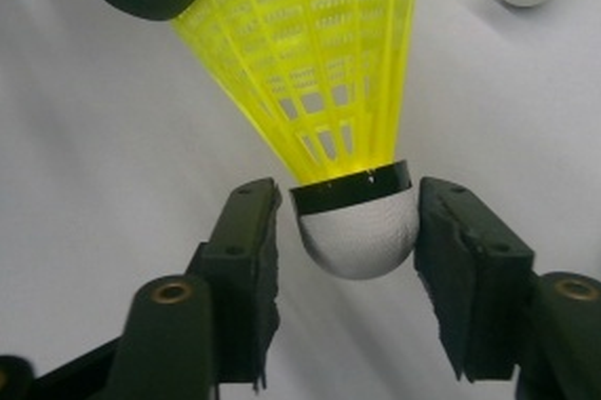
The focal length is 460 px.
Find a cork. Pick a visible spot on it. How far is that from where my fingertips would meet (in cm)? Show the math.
Where the fingertips would meet: at (345, 211), depth ≈ 11.2 cm
Cork: at (359, 238), depth ≈ 7.8 cm
Forward = object depth - fingertip depth = 7.8 - 11.2 = -3.4 cm
Right of the fingertips ≈ 0.0 cm
Down from the fingertips ≈ 0.3 cm
Straight-line distance = √(forward² + right² + down²) = √((-3.4)² + 0.0² + 0.3²) = 3.4 cm
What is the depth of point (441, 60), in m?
0.174
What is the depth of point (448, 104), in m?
0.166
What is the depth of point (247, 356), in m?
0.066
